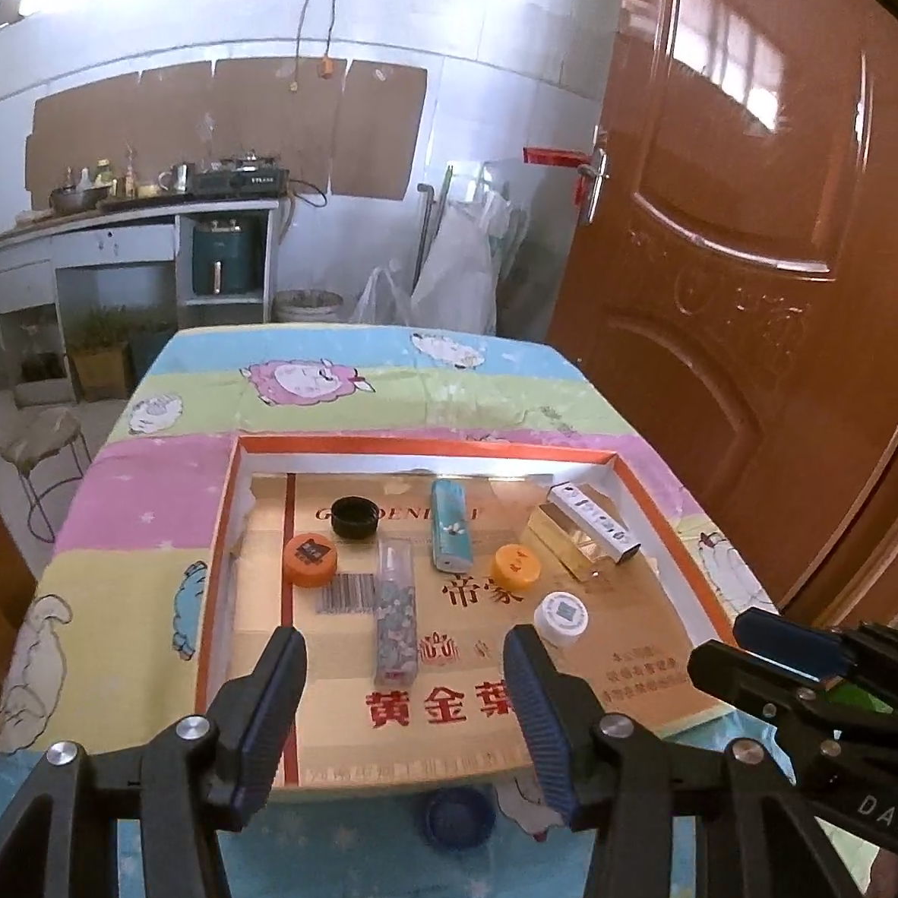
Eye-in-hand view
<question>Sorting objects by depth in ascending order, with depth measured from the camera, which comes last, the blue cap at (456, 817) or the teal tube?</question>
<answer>the teal tube</answer>
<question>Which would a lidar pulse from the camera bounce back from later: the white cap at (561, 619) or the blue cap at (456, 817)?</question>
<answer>the white cap</answer>
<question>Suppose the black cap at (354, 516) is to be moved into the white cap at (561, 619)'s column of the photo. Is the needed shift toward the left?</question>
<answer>no</answer>
